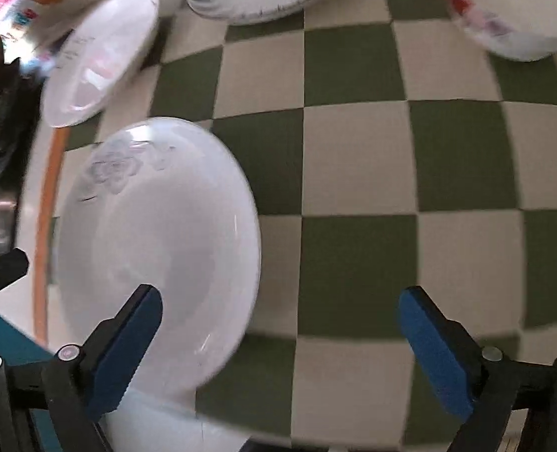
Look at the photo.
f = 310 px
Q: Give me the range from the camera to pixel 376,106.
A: 0.19 m.
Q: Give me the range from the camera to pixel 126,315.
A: 0.09 m.
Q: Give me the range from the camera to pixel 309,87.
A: 0.21 m.
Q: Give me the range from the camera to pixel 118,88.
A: 0.26 m.
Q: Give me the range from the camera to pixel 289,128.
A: 0.21 m.
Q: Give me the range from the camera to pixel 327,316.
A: 0.19 m.
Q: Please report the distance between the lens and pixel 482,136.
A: 0.17 m.
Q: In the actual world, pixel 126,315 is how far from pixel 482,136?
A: 0.22 m.
